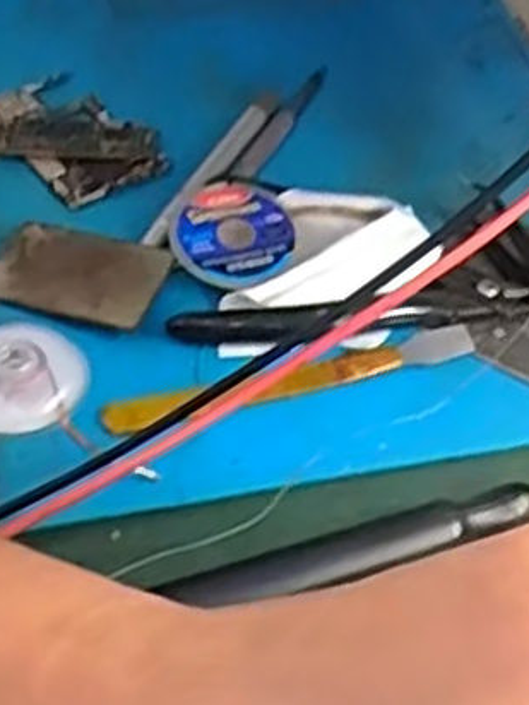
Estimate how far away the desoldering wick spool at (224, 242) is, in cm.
39.2
